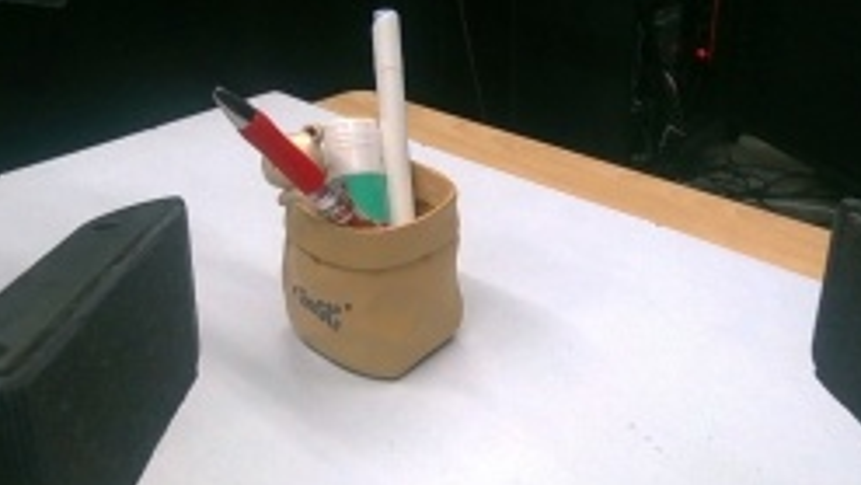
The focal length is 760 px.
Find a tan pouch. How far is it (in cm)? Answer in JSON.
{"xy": [374, 294], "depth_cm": 31.6}
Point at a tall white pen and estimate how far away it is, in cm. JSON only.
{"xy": [381, 22], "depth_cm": 36.4}
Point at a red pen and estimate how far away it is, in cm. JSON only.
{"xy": [332, 200], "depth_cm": 32.4}
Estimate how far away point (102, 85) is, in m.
1.246
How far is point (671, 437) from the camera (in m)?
0.300
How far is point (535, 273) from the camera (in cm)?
41.4
